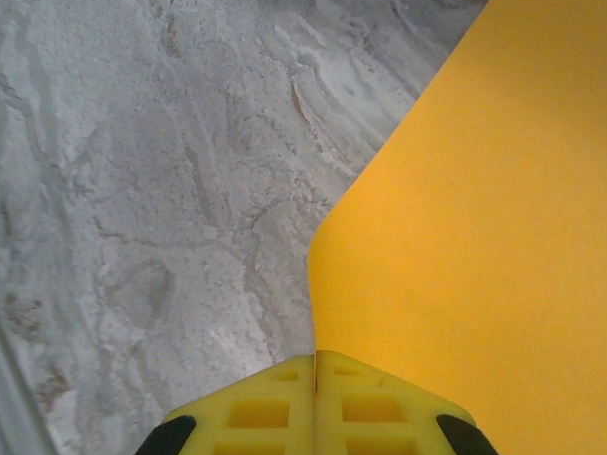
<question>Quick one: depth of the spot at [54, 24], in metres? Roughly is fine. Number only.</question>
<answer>0.27</answer>
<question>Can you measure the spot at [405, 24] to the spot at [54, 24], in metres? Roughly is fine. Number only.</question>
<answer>0.25</answer>
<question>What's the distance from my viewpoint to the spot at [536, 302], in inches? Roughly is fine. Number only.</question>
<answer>4</answer>
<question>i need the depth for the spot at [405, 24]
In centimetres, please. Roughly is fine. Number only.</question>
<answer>16</answer>
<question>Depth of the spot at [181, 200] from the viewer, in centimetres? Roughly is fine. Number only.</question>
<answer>18</answer>
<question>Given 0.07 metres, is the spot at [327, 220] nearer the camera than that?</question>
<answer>No</answer>
